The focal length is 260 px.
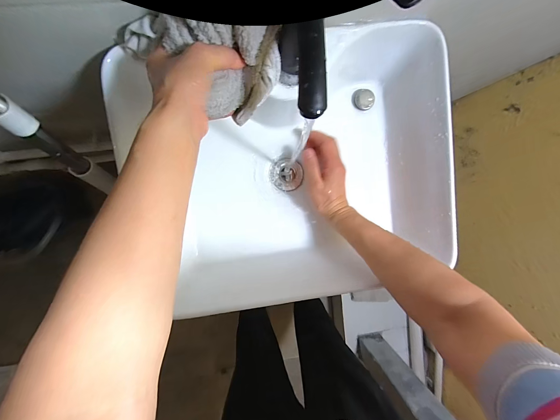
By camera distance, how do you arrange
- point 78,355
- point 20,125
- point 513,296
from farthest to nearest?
point 513,296 > point 20,125 > point 78,355

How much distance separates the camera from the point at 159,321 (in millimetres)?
189

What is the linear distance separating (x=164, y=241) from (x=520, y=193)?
840mm

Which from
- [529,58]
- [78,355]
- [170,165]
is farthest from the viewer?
[529,58]

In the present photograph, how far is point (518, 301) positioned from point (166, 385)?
4.528 ft

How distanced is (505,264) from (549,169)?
0.893ft

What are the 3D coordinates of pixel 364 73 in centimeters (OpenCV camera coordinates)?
(14.7, -23.9, 45.2)

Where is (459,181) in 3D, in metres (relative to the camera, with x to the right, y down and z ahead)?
(0.575, -0.093, 0.829)

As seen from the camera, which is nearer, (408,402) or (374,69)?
(374,69)

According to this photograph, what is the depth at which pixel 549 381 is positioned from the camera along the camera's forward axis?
0.612 feet

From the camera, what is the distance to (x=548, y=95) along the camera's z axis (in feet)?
1.882

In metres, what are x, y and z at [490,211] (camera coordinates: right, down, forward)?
(0.603, 0.005, 0.742)

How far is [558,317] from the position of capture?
598mm

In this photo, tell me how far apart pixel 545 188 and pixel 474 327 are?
0.563 metres

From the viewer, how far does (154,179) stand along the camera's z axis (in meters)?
0.201

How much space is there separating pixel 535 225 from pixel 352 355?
551mm

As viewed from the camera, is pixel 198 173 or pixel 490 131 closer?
pixel 198 173

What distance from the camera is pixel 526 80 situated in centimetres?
61.5

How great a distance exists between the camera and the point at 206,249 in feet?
1.485

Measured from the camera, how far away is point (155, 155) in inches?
8.10

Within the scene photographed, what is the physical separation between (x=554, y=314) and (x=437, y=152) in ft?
1.852

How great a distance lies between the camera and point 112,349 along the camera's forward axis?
0.525ft

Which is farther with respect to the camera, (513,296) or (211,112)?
(513,296)
